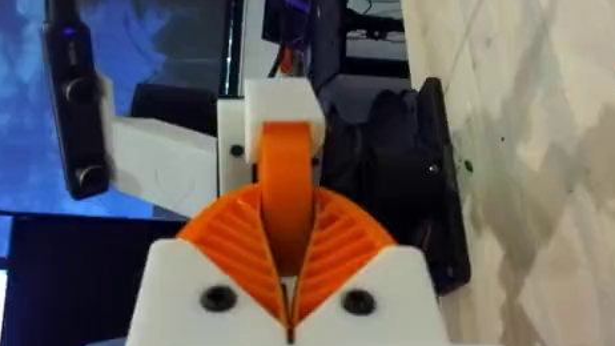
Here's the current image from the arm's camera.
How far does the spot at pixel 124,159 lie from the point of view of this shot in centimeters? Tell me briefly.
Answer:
Around 32.4 cm.
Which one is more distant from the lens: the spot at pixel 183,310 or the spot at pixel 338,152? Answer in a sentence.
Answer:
The spot at pixel 338,152, it's more distant.
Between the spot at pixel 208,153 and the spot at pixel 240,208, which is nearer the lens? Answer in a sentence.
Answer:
The spot at pixel 240,208 is nearer.
